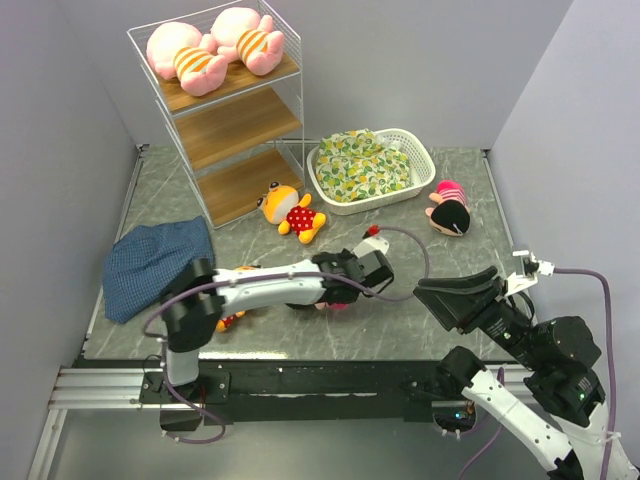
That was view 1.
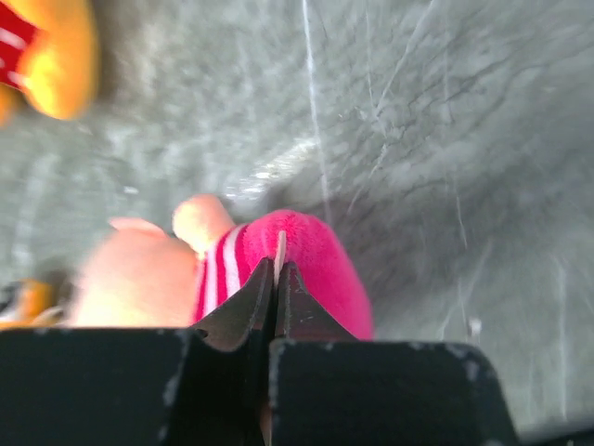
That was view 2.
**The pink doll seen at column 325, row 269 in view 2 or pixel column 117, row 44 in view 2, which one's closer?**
the pink doll seen at column 325, row 269 in view 2

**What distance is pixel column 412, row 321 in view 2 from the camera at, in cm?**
22.6 centimeters

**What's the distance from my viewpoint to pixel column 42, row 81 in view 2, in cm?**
21.1 centimeters

